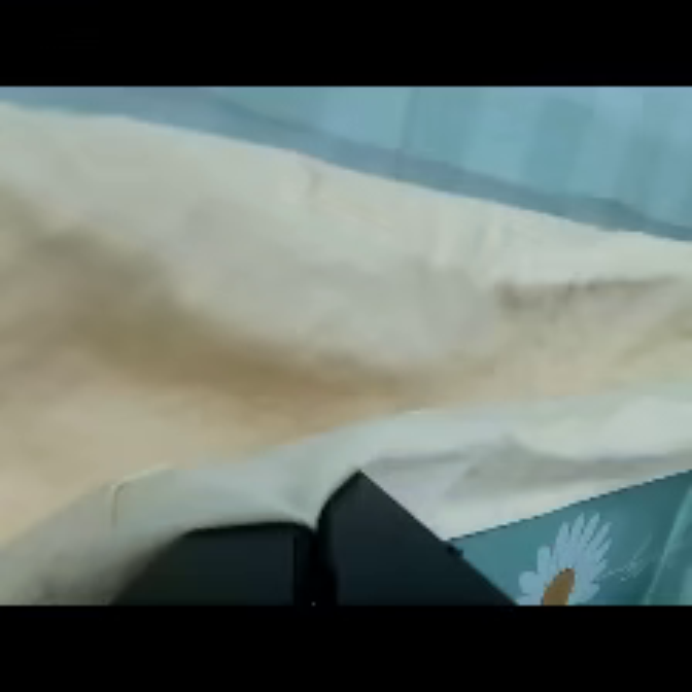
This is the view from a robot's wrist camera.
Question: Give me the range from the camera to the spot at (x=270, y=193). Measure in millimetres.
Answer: 259

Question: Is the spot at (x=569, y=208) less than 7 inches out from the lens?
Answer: no

